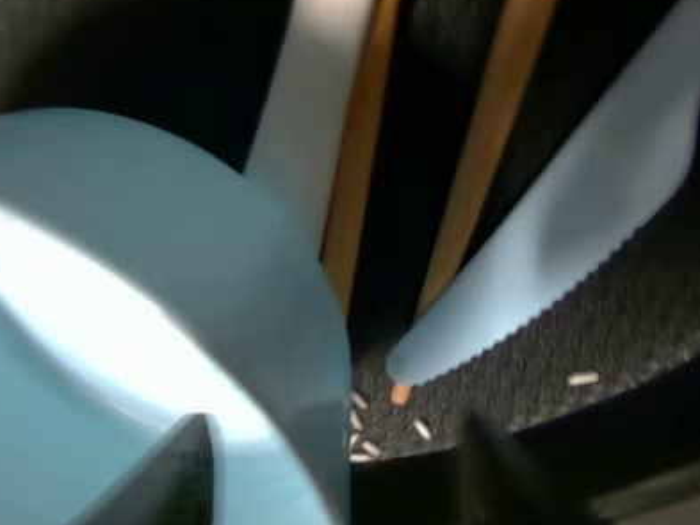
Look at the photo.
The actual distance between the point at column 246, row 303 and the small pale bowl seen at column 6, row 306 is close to 8.8 cm.
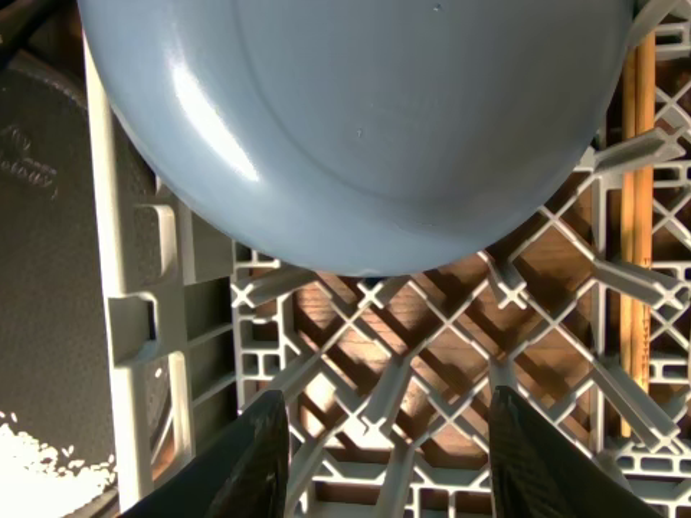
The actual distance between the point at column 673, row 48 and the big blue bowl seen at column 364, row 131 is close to 17.5 cm.
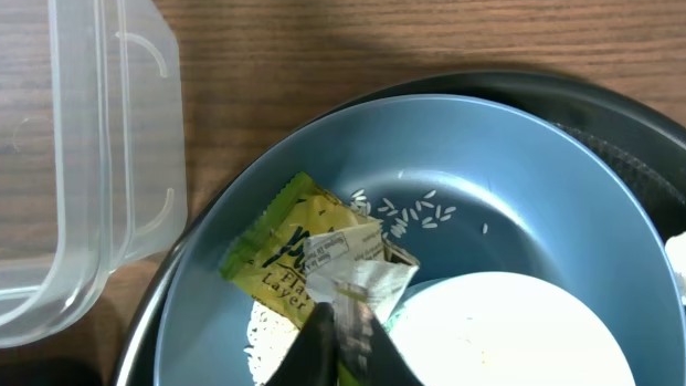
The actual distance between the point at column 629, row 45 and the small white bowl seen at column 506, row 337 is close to 18.3 cm.
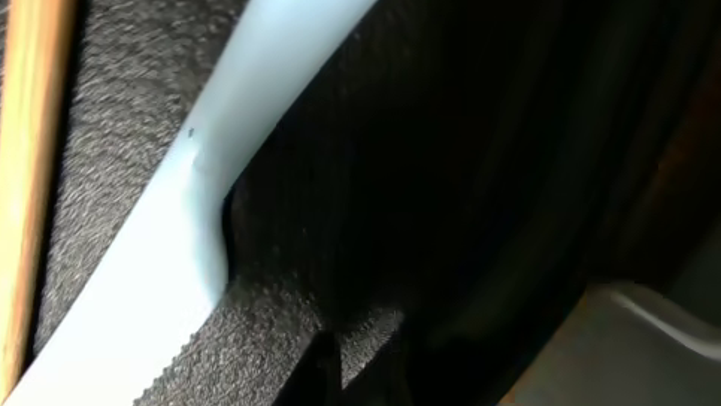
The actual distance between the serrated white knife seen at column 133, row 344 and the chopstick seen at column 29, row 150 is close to 4.2 cm.
